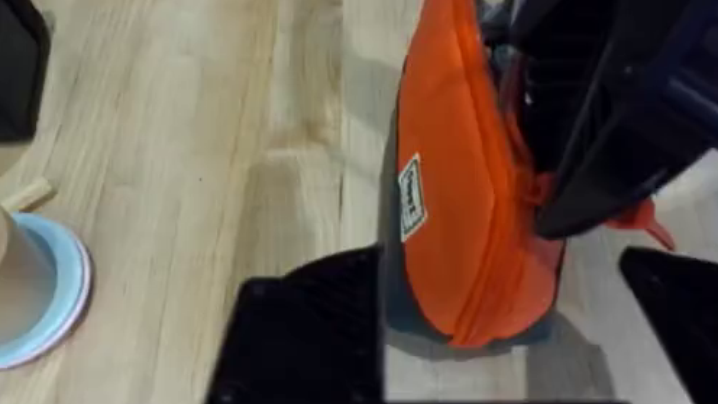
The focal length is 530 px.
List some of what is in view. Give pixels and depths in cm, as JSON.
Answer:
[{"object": "bag", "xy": [455, 141], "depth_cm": 21.0}]

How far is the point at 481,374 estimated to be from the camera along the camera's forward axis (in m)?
0.27

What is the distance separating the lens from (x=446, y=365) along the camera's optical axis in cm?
27.2

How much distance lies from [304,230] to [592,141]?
19.5 centimetres

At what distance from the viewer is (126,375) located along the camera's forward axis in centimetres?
26.7

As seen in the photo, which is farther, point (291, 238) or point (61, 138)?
point (61, 138)

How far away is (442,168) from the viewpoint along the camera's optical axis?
214 millimetres

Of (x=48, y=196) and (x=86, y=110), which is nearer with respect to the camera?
(x=48, y=196)

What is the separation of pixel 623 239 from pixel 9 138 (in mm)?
365

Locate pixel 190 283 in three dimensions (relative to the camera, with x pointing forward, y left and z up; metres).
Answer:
(0.289, 0.091, -0.044)

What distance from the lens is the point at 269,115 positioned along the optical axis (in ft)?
1.11

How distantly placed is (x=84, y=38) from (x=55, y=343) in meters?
0.20

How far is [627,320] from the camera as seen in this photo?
0.28 m

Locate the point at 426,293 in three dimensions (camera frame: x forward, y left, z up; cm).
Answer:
(21.9, -2.8, -3.8)

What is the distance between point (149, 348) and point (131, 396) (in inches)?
0.94

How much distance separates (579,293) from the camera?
29.1cm

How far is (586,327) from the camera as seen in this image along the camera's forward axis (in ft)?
0.93

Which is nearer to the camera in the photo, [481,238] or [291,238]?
[481,238]
